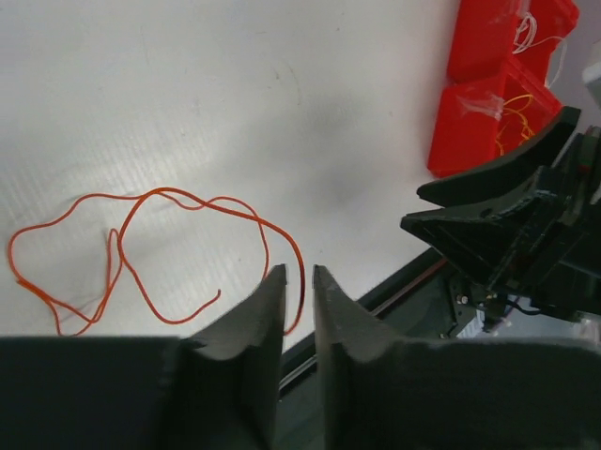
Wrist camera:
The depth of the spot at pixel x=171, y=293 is 0.27 m.
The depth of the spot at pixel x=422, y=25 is 0.41 m.
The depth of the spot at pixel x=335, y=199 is 0.36 m.
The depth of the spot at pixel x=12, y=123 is 0.21 m.
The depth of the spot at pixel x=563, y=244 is 0.20 m.
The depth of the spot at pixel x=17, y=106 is 0.21 m.
